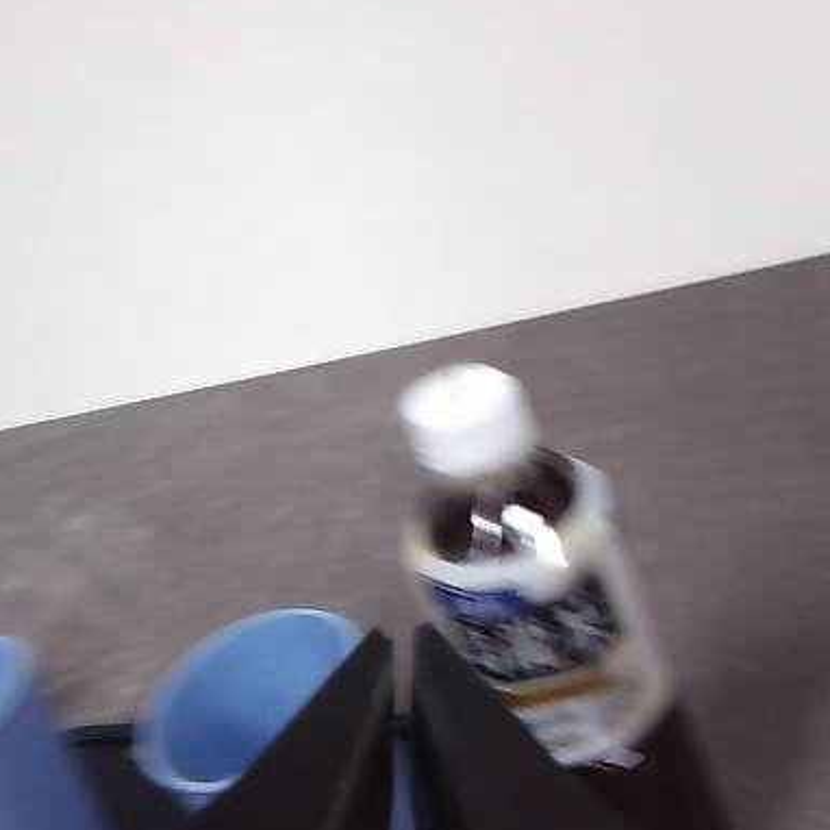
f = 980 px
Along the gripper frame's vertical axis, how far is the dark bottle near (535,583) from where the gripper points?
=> down 5.5 centimetres
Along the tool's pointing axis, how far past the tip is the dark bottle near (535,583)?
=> approx. 11.2 centimetres
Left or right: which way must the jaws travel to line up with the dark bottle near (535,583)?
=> right
